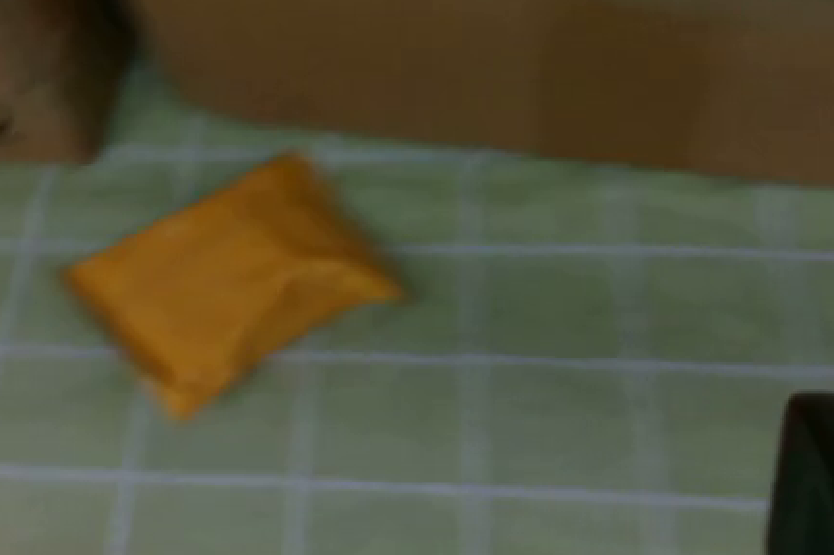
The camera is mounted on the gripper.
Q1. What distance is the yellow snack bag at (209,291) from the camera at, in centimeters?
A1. 35.8 cm.

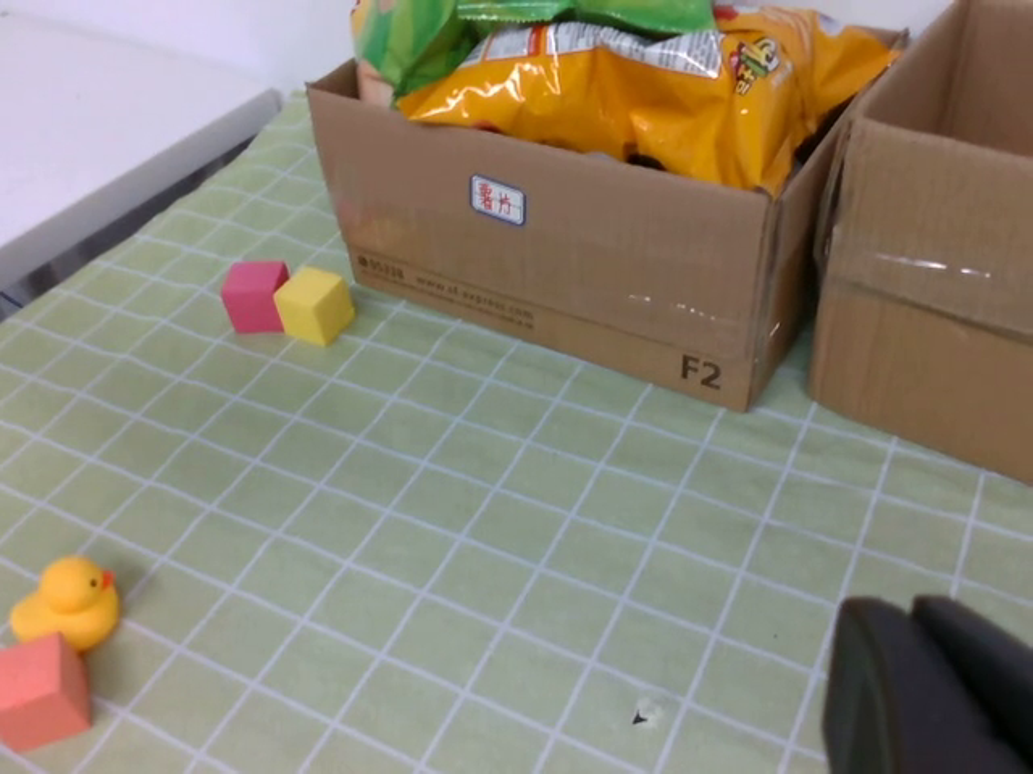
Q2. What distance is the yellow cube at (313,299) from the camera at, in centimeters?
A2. 63.7 cm.

